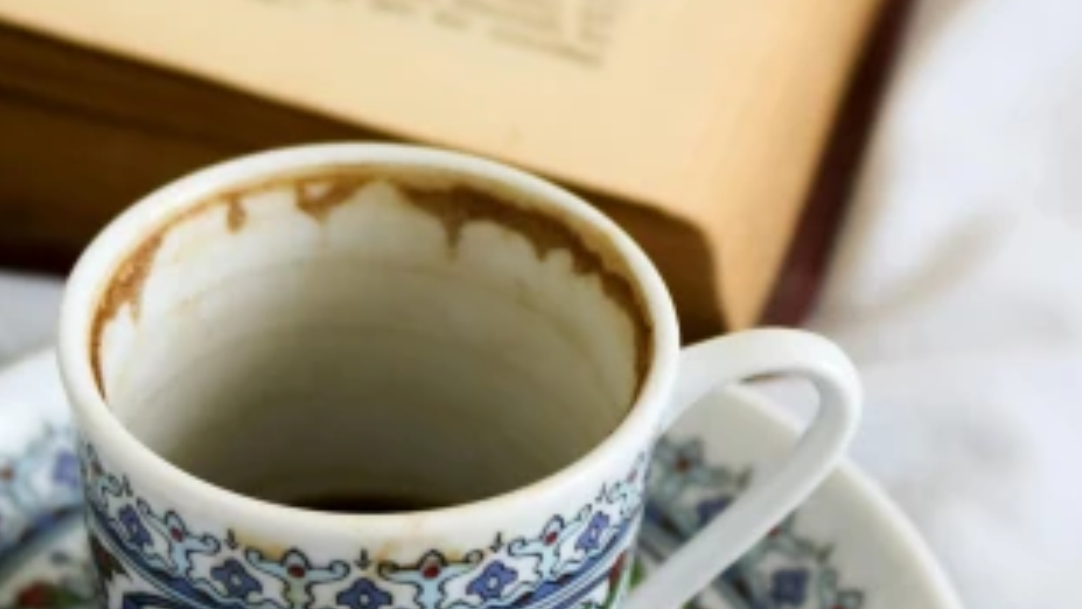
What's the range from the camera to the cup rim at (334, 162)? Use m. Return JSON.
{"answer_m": 0.409}
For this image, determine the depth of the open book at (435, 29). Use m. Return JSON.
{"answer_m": 0.504}
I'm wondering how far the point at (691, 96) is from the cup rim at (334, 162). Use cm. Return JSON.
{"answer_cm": 8.9}
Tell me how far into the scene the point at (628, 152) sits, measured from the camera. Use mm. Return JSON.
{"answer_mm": 474}
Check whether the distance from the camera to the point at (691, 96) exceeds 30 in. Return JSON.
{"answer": false}
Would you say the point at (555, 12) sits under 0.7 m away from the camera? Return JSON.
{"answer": true}
